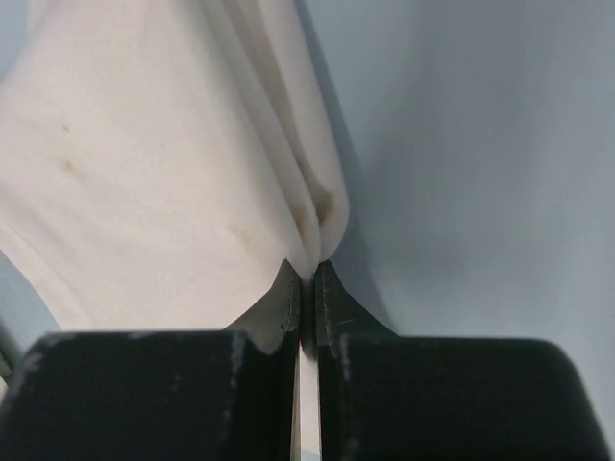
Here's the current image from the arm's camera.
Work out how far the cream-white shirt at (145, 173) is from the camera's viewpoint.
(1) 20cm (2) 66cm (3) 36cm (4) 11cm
(1)
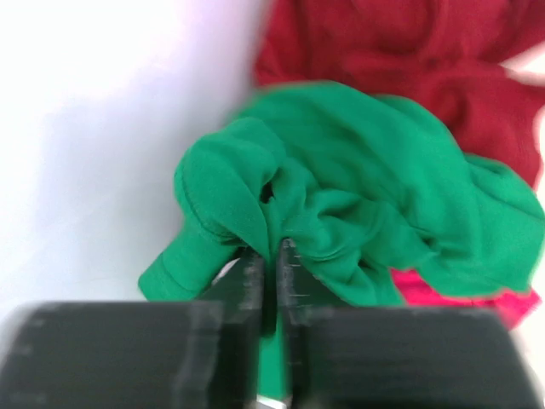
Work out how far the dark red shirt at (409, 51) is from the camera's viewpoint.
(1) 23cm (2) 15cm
(1)
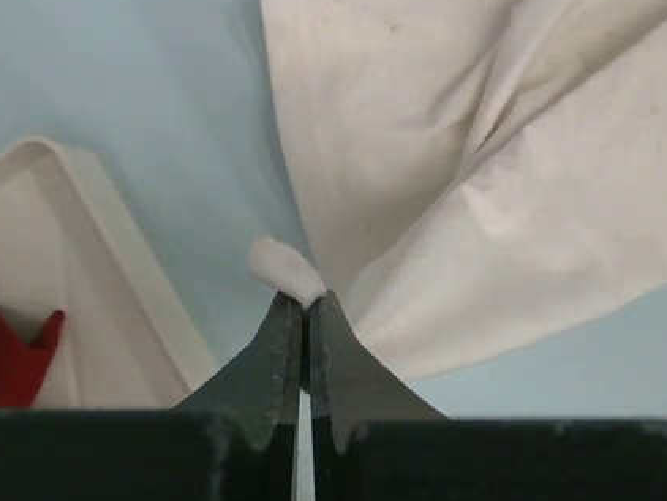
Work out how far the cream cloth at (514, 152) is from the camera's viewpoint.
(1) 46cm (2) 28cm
(2)
